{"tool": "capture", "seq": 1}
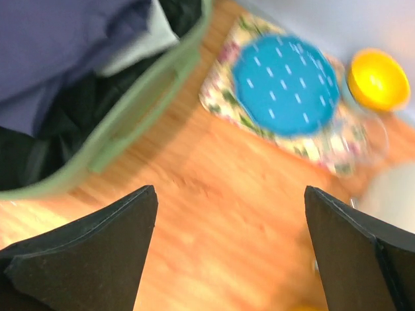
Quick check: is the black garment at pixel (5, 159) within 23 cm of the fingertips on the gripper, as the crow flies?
Nope.

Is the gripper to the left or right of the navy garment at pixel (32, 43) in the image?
Right.

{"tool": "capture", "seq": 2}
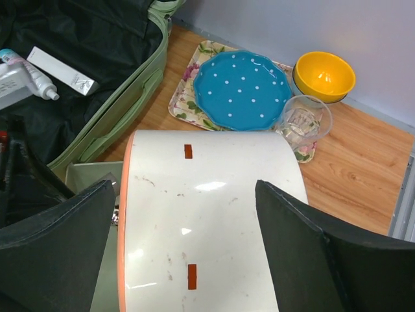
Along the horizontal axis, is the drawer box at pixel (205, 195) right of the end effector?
Yep.

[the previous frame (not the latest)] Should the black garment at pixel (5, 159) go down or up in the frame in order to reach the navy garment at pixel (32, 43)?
Up.

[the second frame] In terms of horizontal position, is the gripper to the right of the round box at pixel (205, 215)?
Nope.

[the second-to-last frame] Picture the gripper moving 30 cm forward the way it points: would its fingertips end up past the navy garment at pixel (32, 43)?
Yep.

